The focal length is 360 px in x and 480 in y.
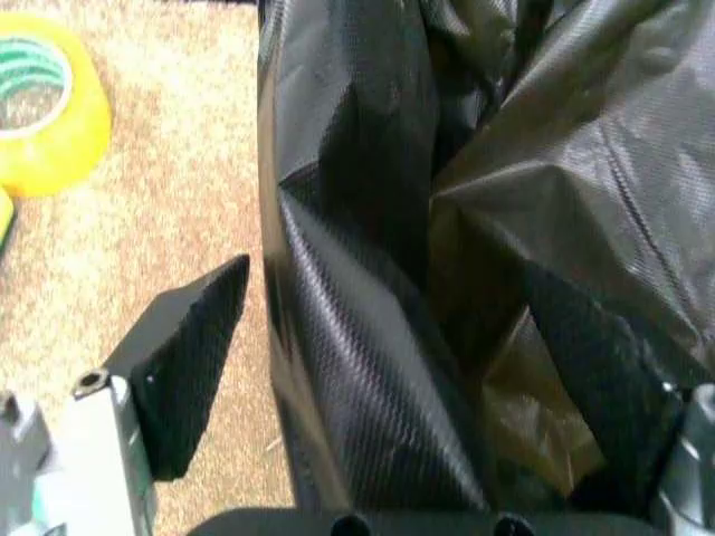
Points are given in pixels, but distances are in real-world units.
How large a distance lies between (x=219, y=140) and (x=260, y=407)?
202 mm

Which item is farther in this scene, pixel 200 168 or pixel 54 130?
pixel 200 168

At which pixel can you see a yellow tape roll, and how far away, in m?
(39, 105), 0.317 m

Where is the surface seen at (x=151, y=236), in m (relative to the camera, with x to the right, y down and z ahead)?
(-0.189, -0.024, 0.330)

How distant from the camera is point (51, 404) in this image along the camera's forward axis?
284 mm

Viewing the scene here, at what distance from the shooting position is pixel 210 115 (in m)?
0.366

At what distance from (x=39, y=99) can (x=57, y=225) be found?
0.284ft

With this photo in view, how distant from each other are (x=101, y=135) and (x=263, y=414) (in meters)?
0.242

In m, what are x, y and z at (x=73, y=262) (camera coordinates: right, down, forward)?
(-0.246, -0.005, 0.309)

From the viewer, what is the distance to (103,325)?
0.305 metres

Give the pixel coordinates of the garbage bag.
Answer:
(447,225)

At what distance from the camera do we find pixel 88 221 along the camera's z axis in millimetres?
319

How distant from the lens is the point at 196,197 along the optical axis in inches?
13.64

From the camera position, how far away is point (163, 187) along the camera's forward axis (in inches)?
13.43

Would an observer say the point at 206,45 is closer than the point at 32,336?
No

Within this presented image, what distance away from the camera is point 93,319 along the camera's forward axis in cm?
30.4

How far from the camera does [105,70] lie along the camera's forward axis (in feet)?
1.142

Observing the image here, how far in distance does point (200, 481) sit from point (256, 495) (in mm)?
47

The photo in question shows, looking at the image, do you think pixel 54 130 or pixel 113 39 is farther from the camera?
pixel 113 39
